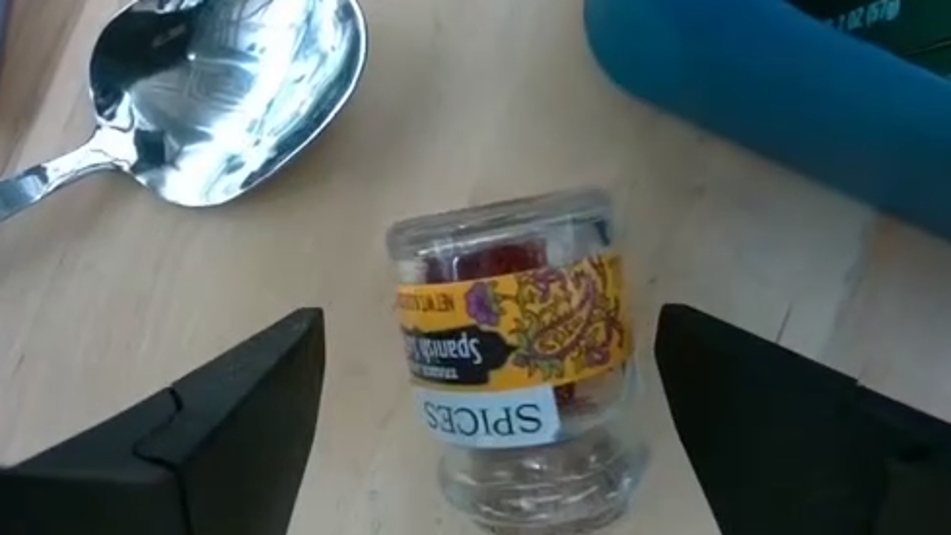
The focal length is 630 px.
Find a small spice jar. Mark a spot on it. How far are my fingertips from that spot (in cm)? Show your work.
Where the fingertips would meet: pixel (493, 331), depth: about 11.0 cm
Small spice jar: pixel (510, 300), depth: about 10.0 cm
Forward = object depth - fingertip depth = 10.0 - 11.0 = -1.0 cm
Right of the fingertips: about 0.2 cm
Down from the fingertips: about -0.7 cm
Distance = sqrt(forward^2 + right^2 + down^2) = sqrt((-1.0)^2 + 0.2^2 + (-0.7)^2) = 1.2 cm
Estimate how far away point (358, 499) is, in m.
0.132
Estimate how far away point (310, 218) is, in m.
0.130
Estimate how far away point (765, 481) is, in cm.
7.7
